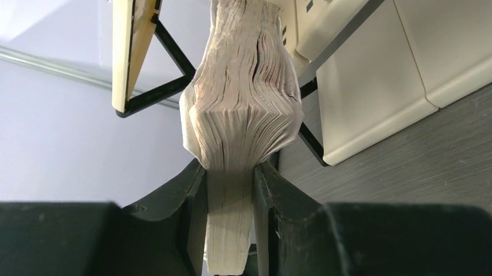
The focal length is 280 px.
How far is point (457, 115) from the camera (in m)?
0.355
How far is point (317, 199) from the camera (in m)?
0.586
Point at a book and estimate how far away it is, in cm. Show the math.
Location: (240, 106)
Edge pixels: (183, 137), (299, 125)
Span in pixels = √((299 − 183)² + (137 − 125)²) = 117 px
True span ≈ 5.3 cm
Depth = focal length × true span ÷ span in pixels = 280 × 5.3 ÷ 117 = 12.7 cm
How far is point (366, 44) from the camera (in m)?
0.526
